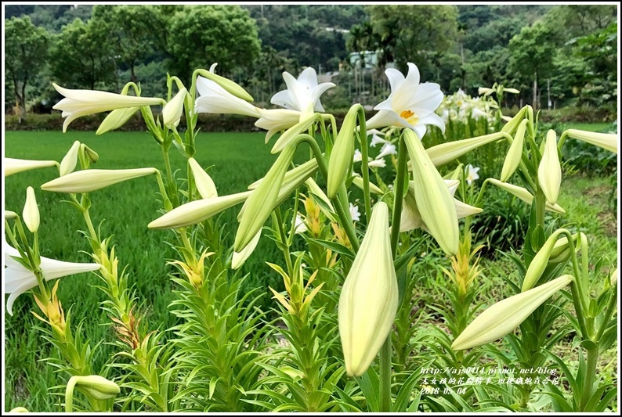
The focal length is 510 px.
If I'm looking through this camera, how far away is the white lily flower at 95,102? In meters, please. 0.616 meters
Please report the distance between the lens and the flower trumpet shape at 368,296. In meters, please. 0.458 meters
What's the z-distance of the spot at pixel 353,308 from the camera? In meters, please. 0.457 meters
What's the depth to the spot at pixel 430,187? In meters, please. 0.486 meters
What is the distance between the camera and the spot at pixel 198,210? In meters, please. 0.519 meters
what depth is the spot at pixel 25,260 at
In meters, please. 0.714 meters
